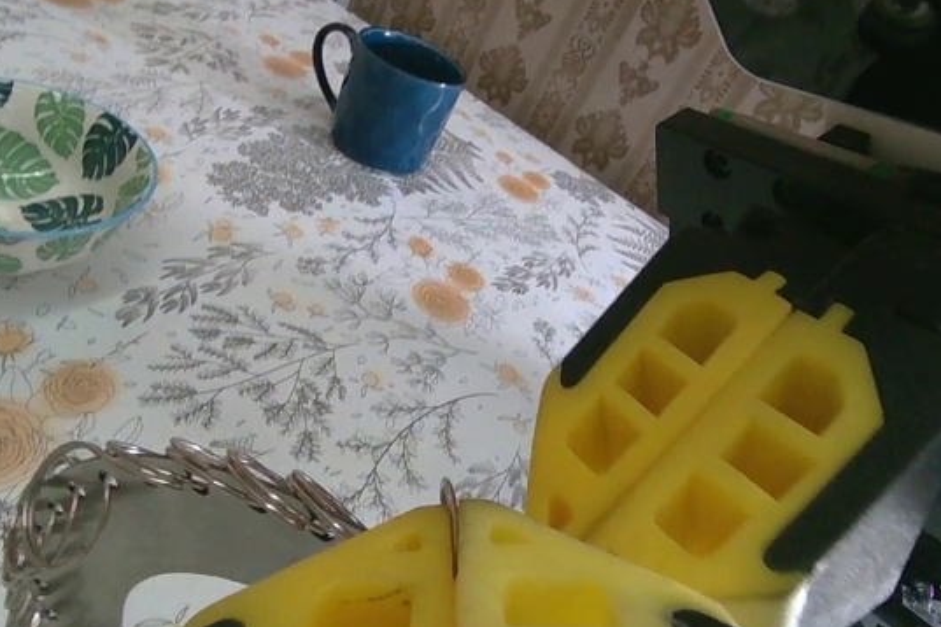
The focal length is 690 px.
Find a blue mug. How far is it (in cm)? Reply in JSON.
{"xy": [400, 86], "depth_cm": 49.1}
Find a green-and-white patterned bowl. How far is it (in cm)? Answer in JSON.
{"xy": [7, 174], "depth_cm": 34.7}
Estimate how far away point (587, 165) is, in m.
0.78
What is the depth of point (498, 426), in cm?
37.8
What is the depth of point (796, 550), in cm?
8.8
